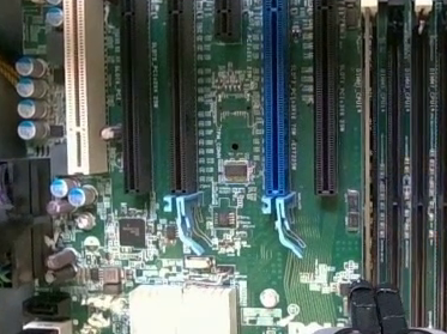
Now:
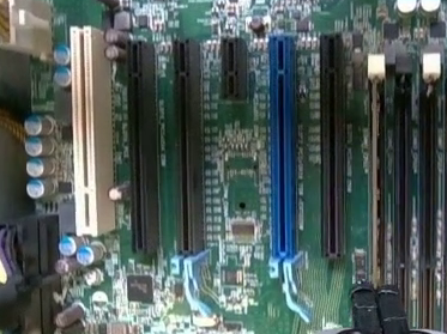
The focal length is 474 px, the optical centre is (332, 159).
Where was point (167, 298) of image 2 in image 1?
[159, 242]
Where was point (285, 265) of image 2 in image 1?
[278, 201]
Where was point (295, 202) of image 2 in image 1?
[288, 142]
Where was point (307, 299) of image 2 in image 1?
[300, 240]
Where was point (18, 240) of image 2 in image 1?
[9, 177]
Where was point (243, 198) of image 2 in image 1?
[236, 139]
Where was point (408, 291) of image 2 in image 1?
[401, 230]
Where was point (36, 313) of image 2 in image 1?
[27, 254]
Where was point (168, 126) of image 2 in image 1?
[161, 68]
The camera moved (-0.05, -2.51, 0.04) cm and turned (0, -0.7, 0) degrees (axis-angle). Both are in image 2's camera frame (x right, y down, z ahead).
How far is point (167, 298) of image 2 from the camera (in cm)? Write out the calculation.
In image 1: (159, 242)
Lens distortion: small
With the camera's turn undone = (159, 242) rotated by (0, 0.7, 0) degrees = (166, 242)
Parallax in y = 242 − 298 = -56 px
Pixels from centre = 242 − 159 = 83 px
Depth = (focal length × move down − pixels from centre × move ahead) ÷ parallax = (474 × (-2.51) − 83 × 0.04) ÷ (-56) = (-1189.74 − 3.32) ÷ (-56) = -1193.06 ÷ (-56) = 21.3 cm
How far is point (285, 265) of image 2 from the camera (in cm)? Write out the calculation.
In image 1: (278, 201)
Lens distortion: small
With the camera's turn undone = (278, 201) rotated by (0, 0.7, 0) degrees = (284, 201)
Parallax in y = 201 − 265 = -64 px
Pixels from centre = 201 − 159 = 42 px
Depth = (focal length × move down − pixels from centre × move ahead) ÷ parallax = (474 × (-2.51) − 42 × 0.04) ÷ (-64) = (-1189.74 − 1.68) ÷ (-64) = -1191.42 ÷ (-64) = 18.6 cm
